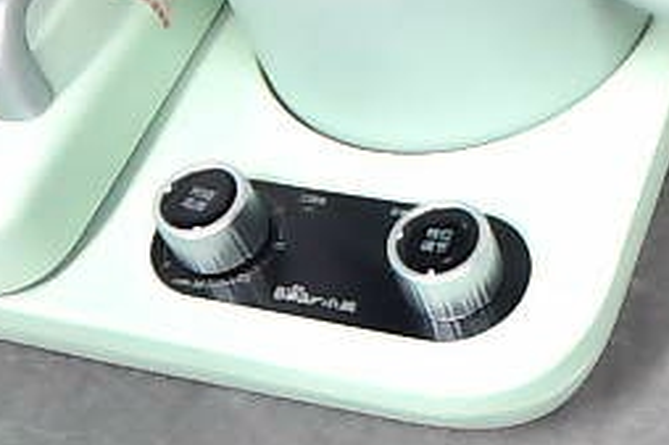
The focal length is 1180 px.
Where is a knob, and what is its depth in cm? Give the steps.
Location: (443, 248)
Endpoints: (388, 263), (501, 263)
Apparent size = 501 - 388 = 113 px
Actual size ≈ 3.5 cm
Depth = focal length · actual size / apparent size = 1180 · 3.5 / 113 = 36.5 cm
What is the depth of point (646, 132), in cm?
39.5
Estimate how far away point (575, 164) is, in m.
0.393
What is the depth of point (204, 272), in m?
0.391
